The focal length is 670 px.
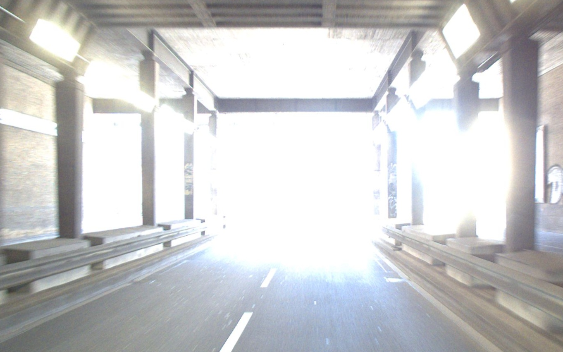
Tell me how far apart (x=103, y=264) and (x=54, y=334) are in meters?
5.45

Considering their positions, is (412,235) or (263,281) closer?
(263,281)

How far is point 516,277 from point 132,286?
25.8 ft

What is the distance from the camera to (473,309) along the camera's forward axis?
27.9 feet

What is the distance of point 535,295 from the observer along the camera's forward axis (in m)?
7.26

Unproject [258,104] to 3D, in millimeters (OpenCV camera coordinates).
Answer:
(-1130, -3355, 33140)

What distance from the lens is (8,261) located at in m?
10.3

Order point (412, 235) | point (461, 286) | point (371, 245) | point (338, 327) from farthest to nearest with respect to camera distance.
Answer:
point (371, 245)
point (412, 235)
point (461, 286)
point (338, 327)

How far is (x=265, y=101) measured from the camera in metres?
33.1

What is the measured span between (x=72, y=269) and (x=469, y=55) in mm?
7928

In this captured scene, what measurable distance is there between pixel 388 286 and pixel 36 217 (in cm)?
1802

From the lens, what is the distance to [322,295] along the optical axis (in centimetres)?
1115

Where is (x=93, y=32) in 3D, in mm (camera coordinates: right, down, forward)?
(-3632, -2656, 13348)

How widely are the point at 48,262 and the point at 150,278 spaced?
389 centimetres

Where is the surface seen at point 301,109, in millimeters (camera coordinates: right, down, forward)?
(984, -3121, 33008)

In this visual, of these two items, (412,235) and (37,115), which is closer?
(412,235)

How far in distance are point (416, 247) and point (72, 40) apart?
28.0 feet

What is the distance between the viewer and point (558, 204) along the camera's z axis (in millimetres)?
24216

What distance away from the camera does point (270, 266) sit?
16.1 meters

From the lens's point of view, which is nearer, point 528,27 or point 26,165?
point 528,27

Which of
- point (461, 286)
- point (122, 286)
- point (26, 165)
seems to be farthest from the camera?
point (26, 165)

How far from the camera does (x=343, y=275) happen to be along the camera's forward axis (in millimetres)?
14147

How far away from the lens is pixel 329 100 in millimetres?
32904
